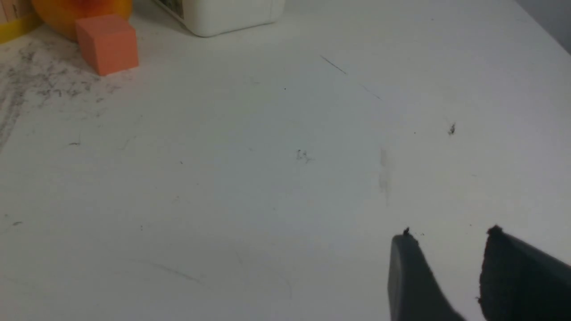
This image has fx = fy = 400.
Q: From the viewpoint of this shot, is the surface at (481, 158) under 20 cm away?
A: nope
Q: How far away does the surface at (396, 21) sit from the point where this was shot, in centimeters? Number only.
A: 51.5
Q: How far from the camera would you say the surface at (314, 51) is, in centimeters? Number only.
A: 43.2
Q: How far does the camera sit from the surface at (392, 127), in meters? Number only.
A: 0.352
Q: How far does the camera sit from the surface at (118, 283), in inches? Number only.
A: 8.7
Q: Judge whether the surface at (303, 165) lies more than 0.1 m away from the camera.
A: yep
